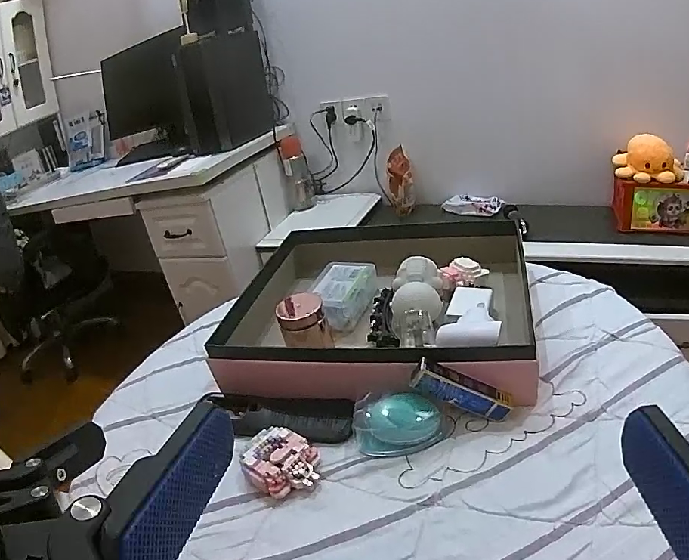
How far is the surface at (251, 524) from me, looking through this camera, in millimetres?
around 296 mm
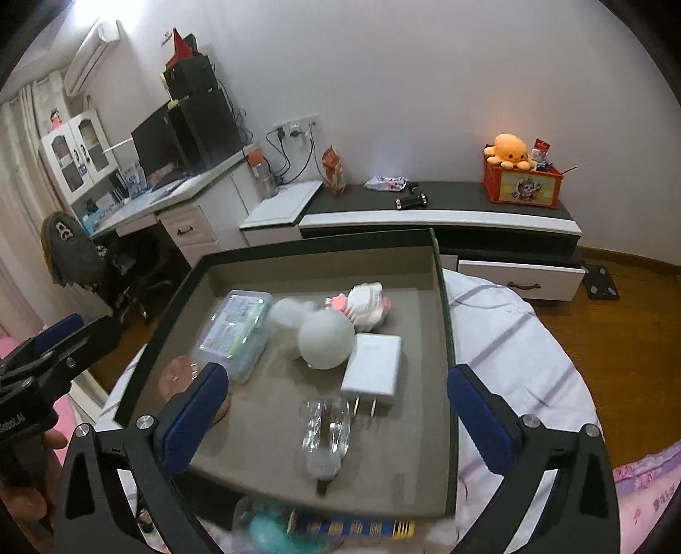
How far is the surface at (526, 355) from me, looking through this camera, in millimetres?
around 177 mm
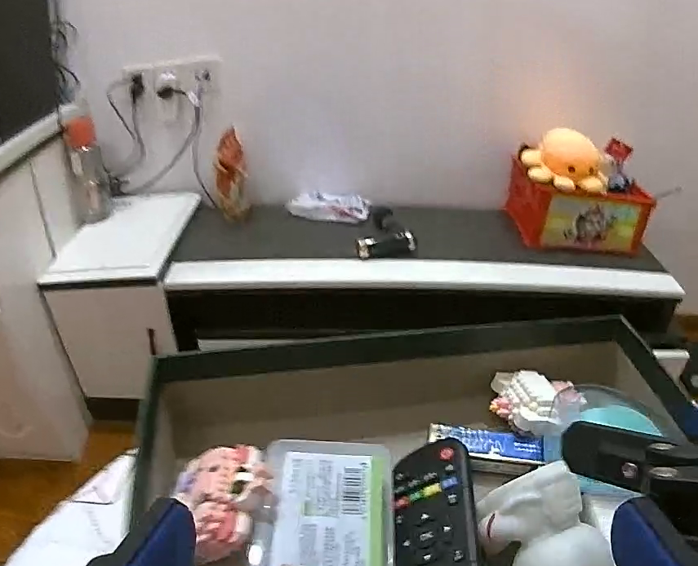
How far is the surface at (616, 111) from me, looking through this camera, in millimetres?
around 1170 mm
